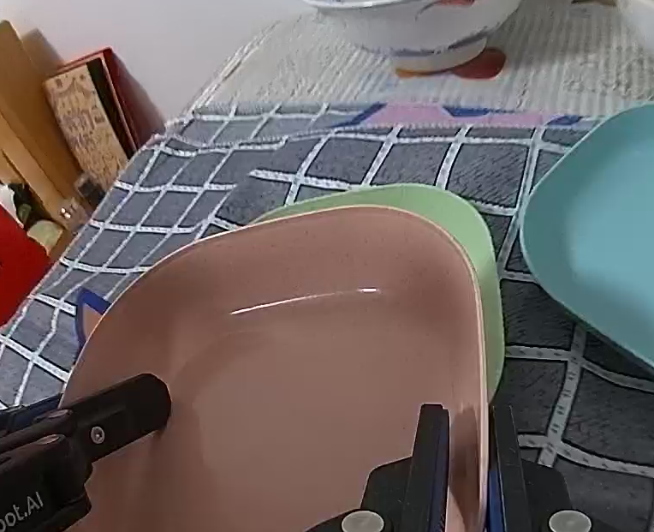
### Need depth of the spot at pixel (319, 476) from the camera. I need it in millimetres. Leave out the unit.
139

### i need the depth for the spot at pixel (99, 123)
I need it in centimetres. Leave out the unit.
71.5

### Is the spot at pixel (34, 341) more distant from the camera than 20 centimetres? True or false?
true

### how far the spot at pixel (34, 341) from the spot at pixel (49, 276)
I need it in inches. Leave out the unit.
2.7

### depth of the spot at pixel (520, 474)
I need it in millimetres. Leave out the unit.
84

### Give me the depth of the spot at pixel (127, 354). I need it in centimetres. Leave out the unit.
18.5

